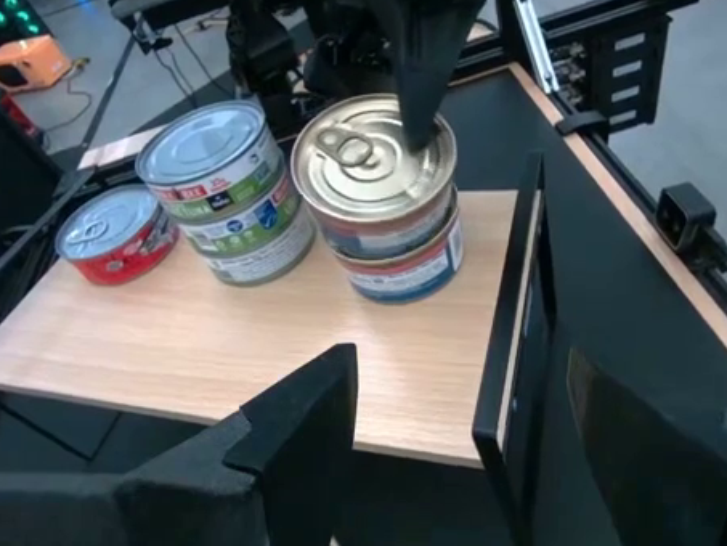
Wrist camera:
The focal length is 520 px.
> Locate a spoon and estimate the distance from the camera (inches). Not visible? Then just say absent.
absent
> Camera-to-surface at (670, 541) range (inches)? Tell me briefly.
Somewhere near 2.6 inches.
> The red tin at (117, 238) is how far from the camera (inches)? Tell me briefly. Not visible? Then just say absent.
About 16.3 inches from the camera.
